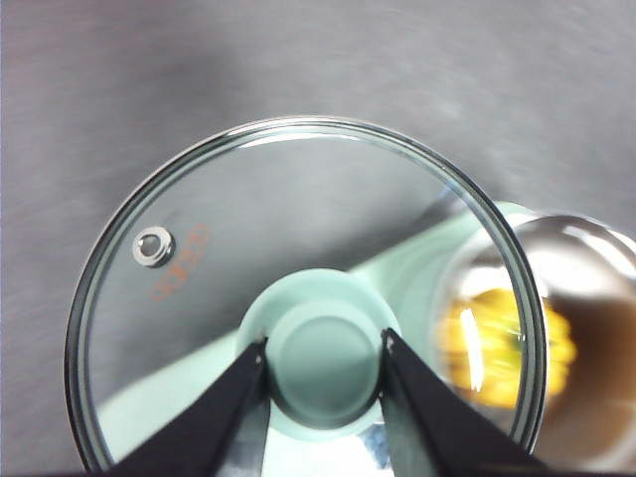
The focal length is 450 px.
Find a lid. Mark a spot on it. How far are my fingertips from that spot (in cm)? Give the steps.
Where the fingertips would meet: pixel (329, 347), depth ≈ 12.3 cm
Lid: pixel (303, 299), depth ≈ 11.8 cm
Forward = object depth − fingertip depth = 11.8 − 12.3 = -0.5 cm
Right of the fingertips ≈ -0.7 cm
Down from the fingertips ≈ -1.4 cm
Distance = √(forward² + right² + down²) = √((-0.5)² + (-0.7)² + (-1.4)²) = 1.6 cm
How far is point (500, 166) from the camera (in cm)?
42.9
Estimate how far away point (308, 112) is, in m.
0.408
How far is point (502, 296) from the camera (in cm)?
25.0
